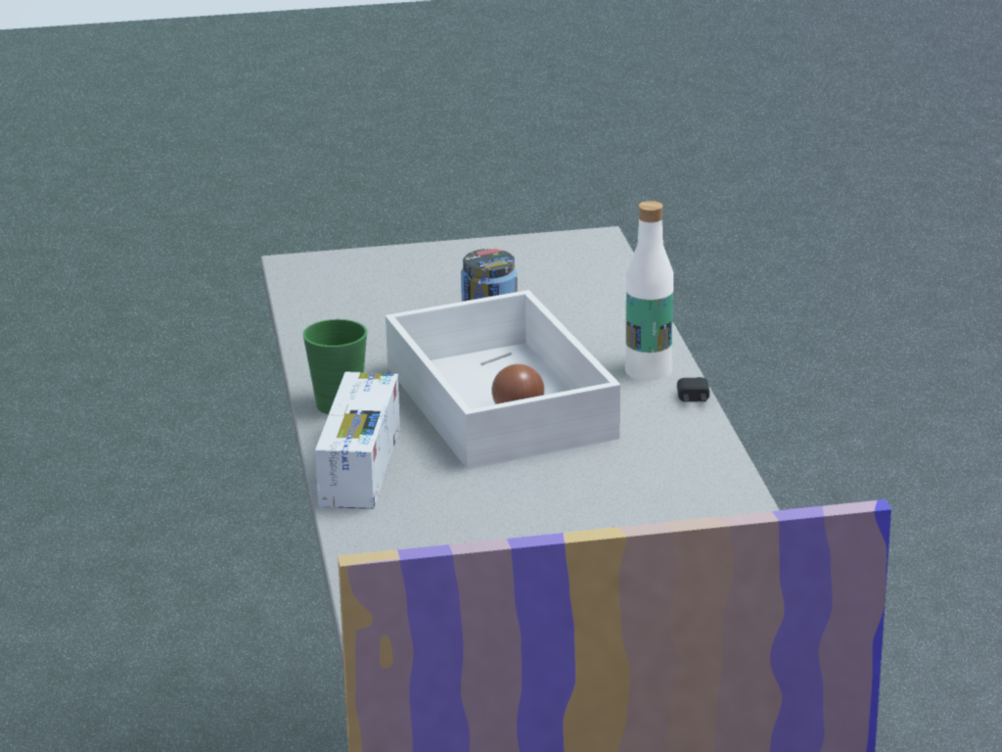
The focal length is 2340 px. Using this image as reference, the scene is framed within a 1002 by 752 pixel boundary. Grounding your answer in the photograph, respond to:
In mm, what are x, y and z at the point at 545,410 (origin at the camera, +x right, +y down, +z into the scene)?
(54, 42, 2821)

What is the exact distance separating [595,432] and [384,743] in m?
0.635

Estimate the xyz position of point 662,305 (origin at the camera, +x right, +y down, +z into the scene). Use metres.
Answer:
(0.206, -0.090, 2.976)

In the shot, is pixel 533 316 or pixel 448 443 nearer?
pixel 448 443

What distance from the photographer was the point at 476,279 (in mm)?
3114

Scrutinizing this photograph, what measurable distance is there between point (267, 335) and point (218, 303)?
0.719 feet

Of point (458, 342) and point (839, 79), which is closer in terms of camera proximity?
point (458, 342)

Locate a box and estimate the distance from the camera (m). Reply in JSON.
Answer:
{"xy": [357, 441], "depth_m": 2.722}

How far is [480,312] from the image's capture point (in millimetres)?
3073

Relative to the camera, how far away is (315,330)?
9.687ft

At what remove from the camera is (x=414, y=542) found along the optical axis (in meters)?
2.662

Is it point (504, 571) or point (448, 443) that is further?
point (448, 443)

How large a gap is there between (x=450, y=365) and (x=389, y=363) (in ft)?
0.260

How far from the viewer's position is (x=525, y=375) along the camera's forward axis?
2.895m

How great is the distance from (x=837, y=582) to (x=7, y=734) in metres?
1.956

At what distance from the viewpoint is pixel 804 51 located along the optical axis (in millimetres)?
6942

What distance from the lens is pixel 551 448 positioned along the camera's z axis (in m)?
2.847

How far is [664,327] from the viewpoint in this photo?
9.818 ft

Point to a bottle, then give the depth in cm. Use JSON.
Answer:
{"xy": [649, 301], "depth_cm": 296.9}
